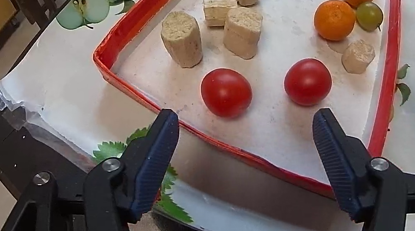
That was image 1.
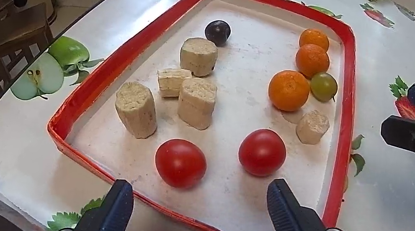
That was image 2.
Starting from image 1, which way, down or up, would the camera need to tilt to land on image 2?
up
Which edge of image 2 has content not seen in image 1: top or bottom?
top
